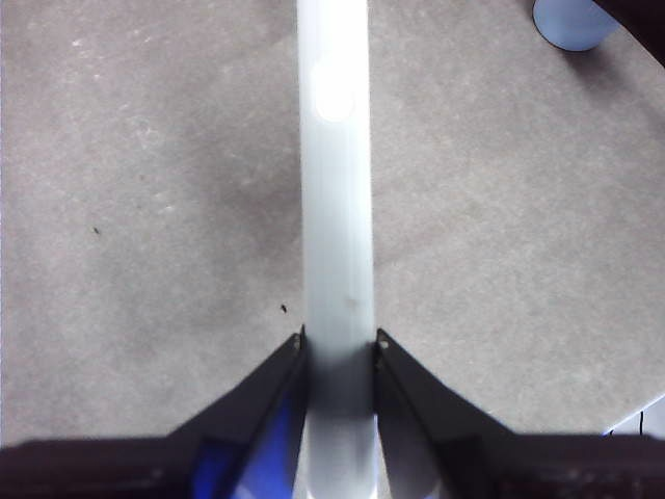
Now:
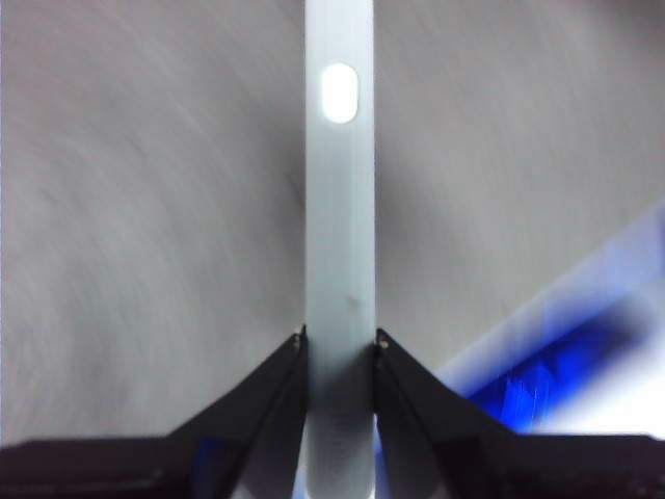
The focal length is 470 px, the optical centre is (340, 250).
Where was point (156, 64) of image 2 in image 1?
[130, 129]
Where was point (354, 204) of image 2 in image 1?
moved
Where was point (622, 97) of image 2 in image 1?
[625, 244]
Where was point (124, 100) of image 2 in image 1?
[85, 165]
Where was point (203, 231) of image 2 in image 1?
[165, 337]
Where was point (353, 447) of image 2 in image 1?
moved
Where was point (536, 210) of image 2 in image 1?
[536, 355]
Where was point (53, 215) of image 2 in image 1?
out of view
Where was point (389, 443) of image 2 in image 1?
on the gripper
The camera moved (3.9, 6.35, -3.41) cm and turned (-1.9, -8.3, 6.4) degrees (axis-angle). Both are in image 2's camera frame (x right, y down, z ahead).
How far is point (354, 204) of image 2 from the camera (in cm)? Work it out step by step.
In image 1: it moved, so can't triangulate
Depth ≈ 11.7 cm
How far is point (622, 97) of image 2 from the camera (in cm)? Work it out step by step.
In image 1: (625, 244)
Lens distortion: small
With the camera's turn undone = (625, 244) rotated by (1.9, 8.3, -6.4) degrees = (725, 188)
Parallax in x = 725 - 622 = 103 px
Pixels from centre = 725 - 340 = 385 px
Depth = (focal length · move right - pixels from centre · move ahead) / parallax = (470 · 3.9 - 385 · (-3.41)) / 103 = (1833 - (-1312.85)) / 103 = 3145.85 / 103 = 30.5 cm
